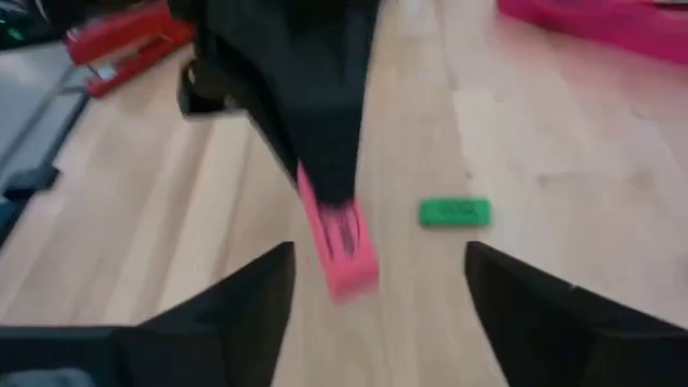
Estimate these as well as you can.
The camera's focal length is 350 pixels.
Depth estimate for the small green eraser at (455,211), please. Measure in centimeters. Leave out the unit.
24.5
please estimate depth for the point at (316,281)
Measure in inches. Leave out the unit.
9.6
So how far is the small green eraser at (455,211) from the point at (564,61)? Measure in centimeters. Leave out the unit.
18.6
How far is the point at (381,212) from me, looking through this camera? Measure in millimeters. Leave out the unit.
263
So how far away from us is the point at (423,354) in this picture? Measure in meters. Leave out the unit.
0.207
